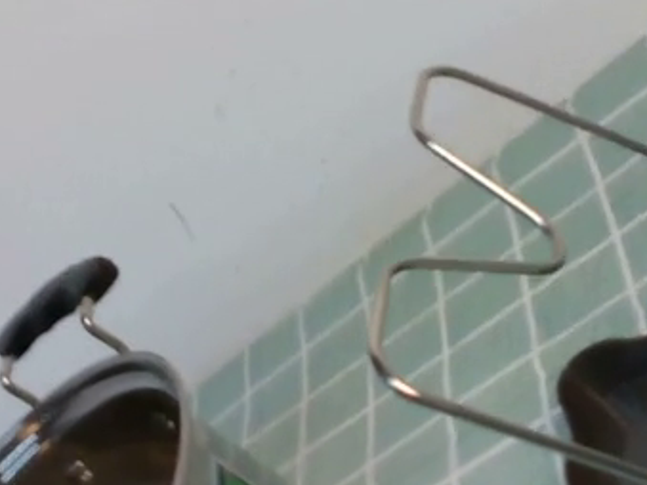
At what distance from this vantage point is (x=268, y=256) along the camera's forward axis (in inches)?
26.96

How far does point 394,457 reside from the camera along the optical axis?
0.526 metres

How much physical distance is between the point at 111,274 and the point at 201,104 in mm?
163

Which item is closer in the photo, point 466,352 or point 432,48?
point 466,352

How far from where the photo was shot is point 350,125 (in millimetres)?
635

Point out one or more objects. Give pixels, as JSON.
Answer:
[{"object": "wire divider", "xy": [491, 266]}]

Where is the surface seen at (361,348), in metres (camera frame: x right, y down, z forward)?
(0.021, 0.057, 0.613)

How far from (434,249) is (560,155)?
8.4 centimetres

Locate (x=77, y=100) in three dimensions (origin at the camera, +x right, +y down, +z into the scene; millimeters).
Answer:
(-134, -77, 628)

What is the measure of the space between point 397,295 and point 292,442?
0.097 meters

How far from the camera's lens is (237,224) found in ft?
2.208

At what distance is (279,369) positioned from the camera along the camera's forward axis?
669 millimetres

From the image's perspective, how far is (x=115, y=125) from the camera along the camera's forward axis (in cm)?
63.6

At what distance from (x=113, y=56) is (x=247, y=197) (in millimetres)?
110

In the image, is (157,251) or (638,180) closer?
(638,180)

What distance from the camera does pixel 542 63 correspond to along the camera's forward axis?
2.011 ft

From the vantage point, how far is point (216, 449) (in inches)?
15.40
